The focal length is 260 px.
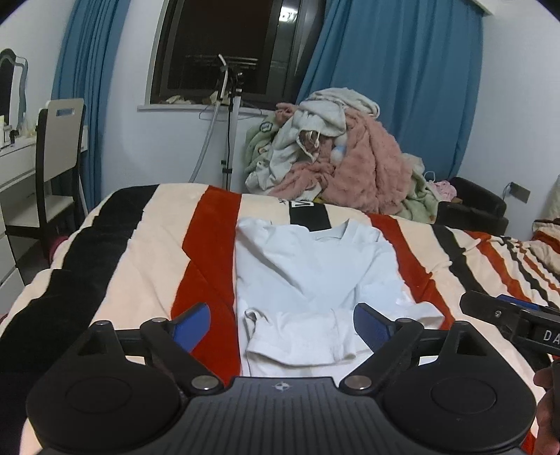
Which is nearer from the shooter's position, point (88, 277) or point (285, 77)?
point (88, 277)

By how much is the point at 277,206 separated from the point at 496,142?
1.94 metres

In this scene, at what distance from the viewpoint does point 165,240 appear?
0.41 m

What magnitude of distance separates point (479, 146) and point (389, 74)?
953 millimetres

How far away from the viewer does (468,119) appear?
5.262 feet

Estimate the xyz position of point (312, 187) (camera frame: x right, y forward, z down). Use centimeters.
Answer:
(12.9, 121.3, -28.5)

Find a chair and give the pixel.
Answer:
[59,154]

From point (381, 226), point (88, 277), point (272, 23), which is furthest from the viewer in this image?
point (272, 23)

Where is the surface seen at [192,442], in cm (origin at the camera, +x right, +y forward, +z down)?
(-1.9, 4.2, 4.0)

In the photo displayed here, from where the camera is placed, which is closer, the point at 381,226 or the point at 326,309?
the point at 326,309

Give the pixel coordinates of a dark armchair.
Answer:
(472, 202)

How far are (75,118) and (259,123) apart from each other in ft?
3.43

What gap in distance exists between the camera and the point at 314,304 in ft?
1.15

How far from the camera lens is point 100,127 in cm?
128.8

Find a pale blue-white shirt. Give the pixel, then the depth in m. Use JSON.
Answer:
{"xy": [308, 279], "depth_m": 0.385}

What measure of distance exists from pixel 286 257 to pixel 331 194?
79.4cm

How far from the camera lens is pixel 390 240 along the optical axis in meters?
0.59

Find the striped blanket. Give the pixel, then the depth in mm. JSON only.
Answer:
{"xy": [140, 251], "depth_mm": 370}

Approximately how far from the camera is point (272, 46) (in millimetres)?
1393

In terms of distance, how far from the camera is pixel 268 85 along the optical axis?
1.54 m

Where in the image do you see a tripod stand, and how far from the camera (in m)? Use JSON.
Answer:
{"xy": [232, 115], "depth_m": 1.200}

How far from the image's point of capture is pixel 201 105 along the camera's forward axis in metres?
1.40
